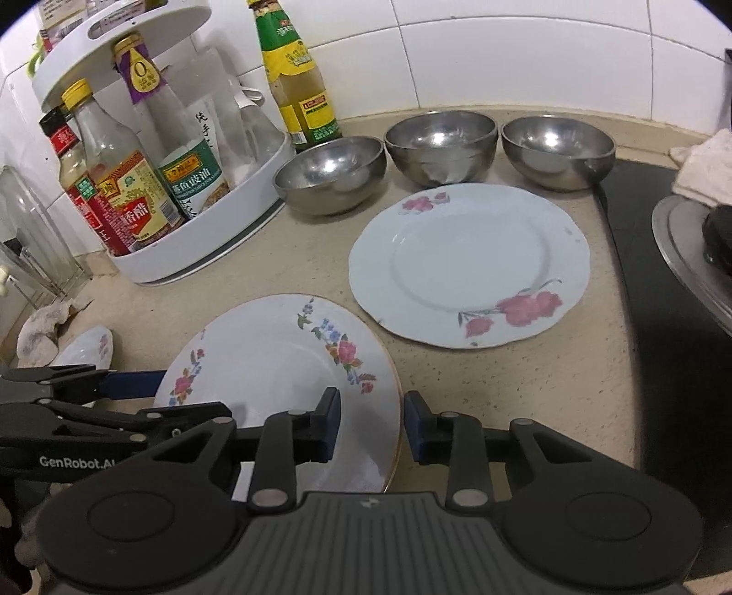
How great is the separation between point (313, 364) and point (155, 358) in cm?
18.5

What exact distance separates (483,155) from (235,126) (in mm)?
275

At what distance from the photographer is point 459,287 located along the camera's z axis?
0.719ft

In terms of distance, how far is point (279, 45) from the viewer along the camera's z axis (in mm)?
299

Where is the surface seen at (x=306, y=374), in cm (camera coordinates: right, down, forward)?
(-3.4, 3.1, 18.0)

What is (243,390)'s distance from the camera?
0.617 feet

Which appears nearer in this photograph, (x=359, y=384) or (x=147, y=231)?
(x=359, y=384)

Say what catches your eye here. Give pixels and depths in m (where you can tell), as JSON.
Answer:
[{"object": "black stove", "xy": [664, 321]}, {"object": "yellow-labelled bottle", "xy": [298, 78], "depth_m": 0.332}]

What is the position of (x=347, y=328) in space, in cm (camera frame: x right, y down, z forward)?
(-1.2, 0.6, 17.7)

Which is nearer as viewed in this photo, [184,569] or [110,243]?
[184,569]

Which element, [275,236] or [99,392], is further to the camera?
[275,236]

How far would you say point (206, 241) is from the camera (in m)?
0.32

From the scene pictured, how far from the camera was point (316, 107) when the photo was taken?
1.205 ft

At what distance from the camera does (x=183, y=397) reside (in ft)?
0.64

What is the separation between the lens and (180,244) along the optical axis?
307 millimetres

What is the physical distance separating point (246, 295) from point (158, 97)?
22.5 centimetres

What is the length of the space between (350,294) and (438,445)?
171 mm

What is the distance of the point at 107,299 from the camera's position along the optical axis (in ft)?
1.27
